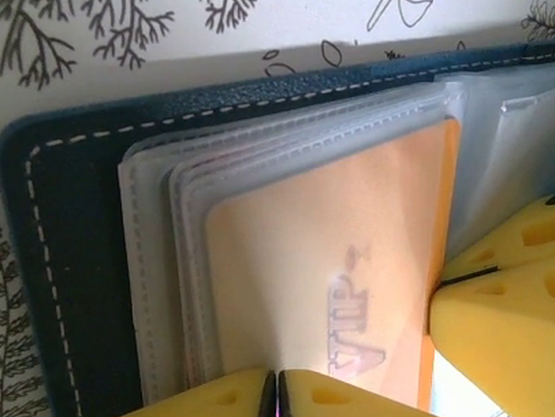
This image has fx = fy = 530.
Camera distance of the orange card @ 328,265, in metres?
Around 0.095 metres.
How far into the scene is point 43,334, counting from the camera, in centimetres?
The depth is 7.5 centimetres.
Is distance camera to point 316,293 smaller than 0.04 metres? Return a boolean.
False
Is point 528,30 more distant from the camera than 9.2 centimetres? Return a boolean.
True
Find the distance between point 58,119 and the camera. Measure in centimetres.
It's about 6.6 centimetres away.
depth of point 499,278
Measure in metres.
Looks like 0.111 metres.
